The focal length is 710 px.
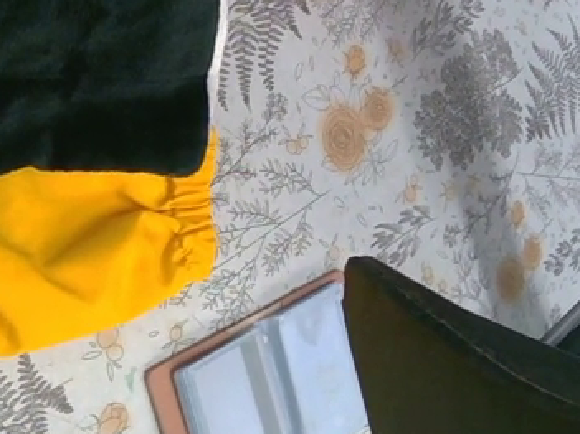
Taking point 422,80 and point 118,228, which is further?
point 422,80

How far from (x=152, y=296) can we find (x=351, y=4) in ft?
0.850

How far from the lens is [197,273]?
37.9cm

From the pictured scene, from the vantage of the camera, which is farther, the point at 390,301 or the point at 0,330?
the point at 0,330

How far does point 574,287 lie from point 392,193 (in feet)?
0.857

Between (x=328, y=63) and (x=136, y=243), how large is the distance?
0.658 feet

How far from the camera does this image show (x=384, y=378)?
130 millimetres

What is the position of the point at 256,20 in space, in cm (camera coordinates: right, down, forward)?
(-2.1, -12.1, 43.6)

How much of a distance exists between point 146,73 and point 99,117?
26mm

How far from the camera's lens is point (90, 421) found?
357 millimetres

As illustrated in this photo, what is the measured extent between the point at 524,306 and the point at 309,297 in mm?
261

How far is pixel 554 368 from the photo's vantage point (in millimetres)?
94

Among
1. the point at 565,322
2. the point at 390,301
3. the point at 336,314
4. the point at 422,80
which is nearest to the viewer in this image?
the point at 390,301

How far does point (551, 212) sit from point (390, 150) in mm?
217

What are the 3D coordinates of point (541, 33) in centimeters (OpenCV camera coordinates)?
(21.8, -16.4, 66.8)

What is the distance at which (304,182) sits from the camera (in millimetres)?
463

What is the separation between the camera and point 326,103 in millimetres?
478

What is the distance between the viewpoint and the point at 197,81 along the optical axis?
299 millimetres

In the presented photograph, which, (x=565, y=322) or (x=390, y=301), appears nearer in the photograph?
(x=390, y=301)

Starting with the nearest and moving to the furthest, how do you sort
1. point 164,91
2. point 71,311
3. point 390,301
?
point 390,301
point 164,91
point 71,311

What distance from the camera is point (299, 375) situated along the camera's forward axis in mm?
442

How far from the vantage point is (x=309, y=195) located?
46.6cm

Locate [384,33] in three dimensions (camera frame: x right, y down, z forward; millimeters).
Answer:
(65, -131, 520)
